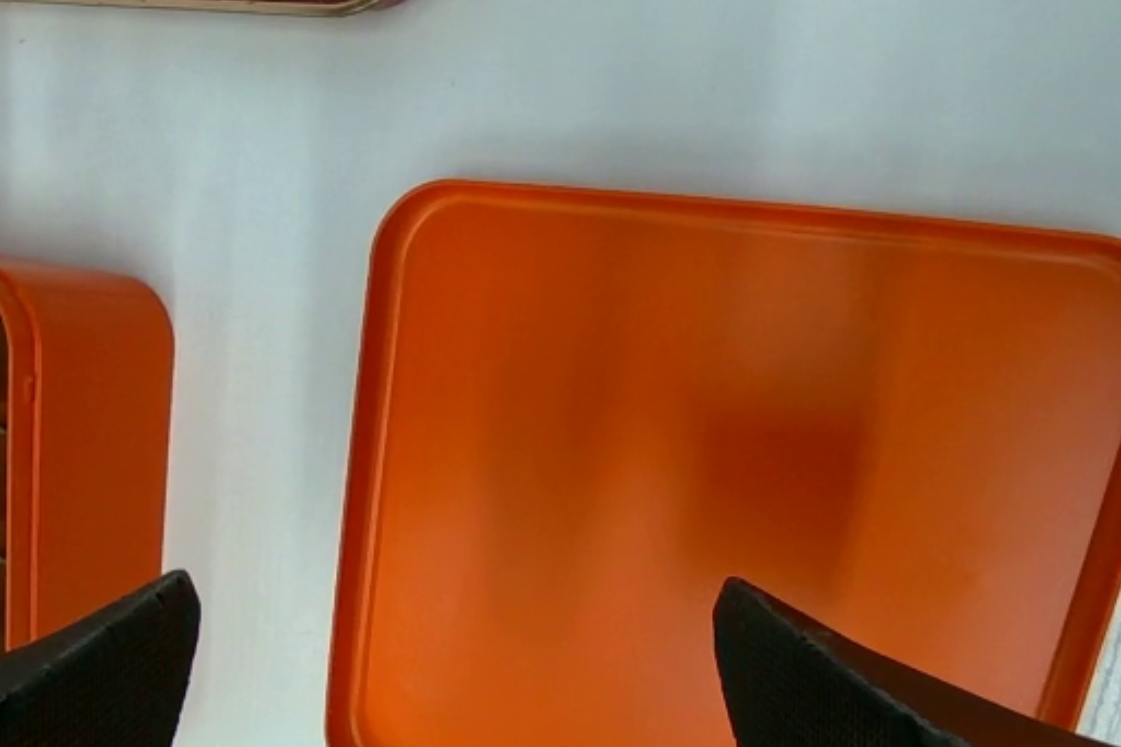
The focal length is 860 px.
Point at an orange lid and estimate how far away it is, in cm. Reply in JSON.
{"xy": [632, 400], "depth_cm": 22.0}
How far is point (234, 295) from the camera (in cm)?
26.7
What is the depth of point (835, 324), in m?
0.20
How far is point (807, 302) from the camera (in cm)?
19.8
